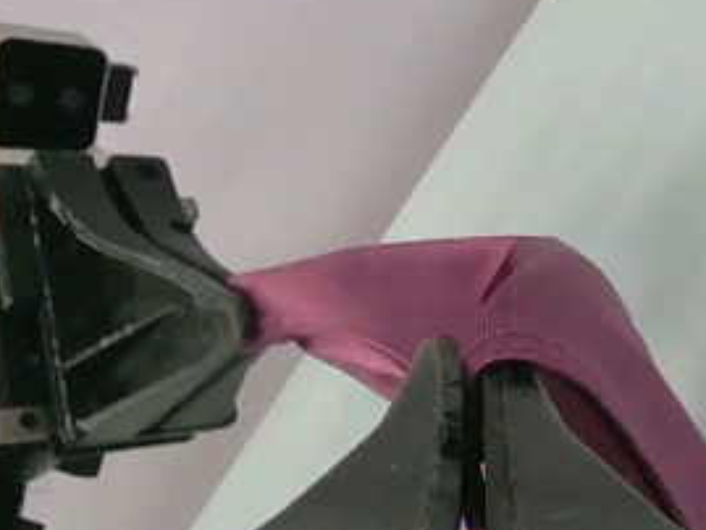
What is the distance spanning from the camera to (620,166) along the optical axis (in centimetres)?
57.4

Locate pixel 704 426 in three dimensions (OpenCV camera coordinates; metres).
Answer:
(0.151, 0.070, 0.429)

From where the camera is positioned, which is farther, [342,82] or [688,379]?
[342,82]

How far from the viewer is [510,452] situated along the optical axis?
98mm

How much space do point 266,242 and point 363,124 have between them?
12.1 centimetres

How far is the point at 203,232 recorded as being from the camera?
0.81 meters

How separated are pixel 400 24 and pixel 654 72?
248mm

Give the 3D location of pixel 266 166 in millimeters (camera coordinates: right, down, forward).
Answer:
(-64, -76, 803)

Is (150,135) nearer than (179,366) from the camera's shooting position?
No

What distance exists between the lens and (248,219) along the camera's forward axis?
0.82 m

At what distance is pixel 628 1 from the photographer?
65.5 centimetres

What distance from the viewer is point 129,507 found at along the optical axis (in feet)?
2.91

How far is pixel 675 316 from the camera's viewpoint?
0.48 m

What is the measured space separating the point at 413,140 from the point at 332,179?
71 millimetres

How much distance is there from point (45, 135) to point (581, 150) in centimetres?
33.9

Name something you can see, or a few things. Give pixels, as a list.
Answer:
- cloth (555,300)

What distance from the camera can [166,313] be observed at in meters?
0.32

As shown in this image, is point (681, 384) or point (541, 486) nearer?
point (541, 486)
